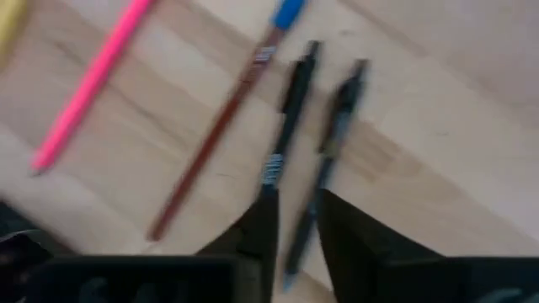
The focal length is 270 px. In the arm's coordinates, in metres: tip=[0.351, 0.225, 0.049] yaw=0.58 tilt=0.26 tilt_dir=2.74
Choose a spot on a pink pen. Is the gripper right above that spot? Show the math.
Pink pen: at (88, 80)
Spot straight below the gripper: (301, 171)
Offset right in the image ~ -0.133 m
Offset up in the image ~ 0.054 m
Image right, in the arm's axes = (cos(yaw), sin(yaw)) = (cos(0.58), sin(0.58)) = (0.836, 0.548)
Image up, in the arm's axes = (-sin(yaw), cos(yaw)) = (-0.548, 0.836)
Move = offset right * image right + offset up * image up = -0.133 * (0.836, 0.548) + 0.054 * (-0.548, 0.836) = (-0.141, -0.028) m
Target = tip + move = (0.351, 0.225) + (-0.141, -0.028) = (0.210, 0.197) m
Distance to move = sqrt((-0.141)**2 + (-0.028)**2) = 0.144 m
Lined up (within 0.02 m)? 0.144 >= 0.02, so no
